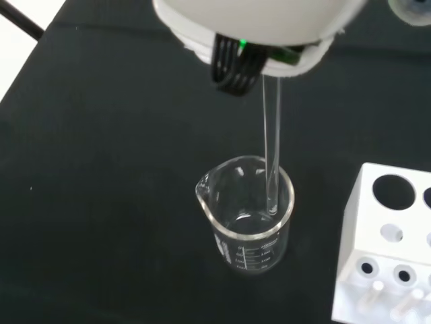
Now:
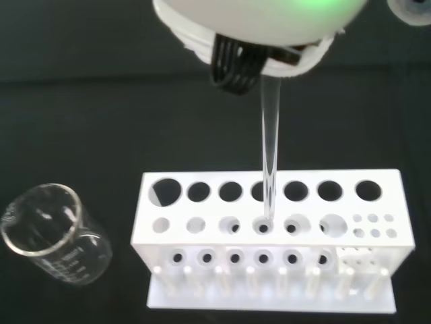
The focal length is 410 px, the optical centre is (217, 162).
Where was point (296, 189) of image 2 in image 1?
out of view
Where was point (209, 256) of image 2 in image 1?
[407, 274]
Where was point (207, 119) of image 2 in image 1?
[400, 110]
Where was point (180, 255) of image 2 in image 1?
[369, 266]
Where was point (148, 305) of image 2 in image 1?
[332, 317]
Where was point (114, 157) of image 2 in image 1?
[286, 136]
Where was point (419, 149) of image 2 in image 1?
out of view
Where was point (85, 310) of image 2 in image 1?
[256, 304]
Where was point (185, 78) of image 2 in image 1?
[371, 58]
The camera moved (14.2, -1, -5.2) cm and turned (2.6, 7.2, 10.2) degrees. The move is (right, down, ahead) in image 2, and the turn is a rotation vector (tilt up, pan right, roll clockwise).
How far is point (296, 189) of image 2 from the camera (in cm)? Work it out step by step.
Match in image 1: out of view, so can't triangulate
Estimated depth ≈ 45.6 cm
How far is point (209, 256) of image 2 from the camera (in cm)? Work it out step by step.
Match in image 1: (407, 274)
Lens distortion: small
With the camera's turn undone = (407, 274) rotated by (-2.6, -7.2, -10.2) degrees = (367, 258)
Parallax in x = 367 − 209 = 158 px
Pixels from centre = 367 − 217 = 150 px
Depth = (focal length × move right − pixels from centre × move ahead) / parallax = (410 × 14.2 − 150 × (-5.2)) / 158 = (5822 − (-780)) / 158 = 6602 / 158 = 41.8 cm
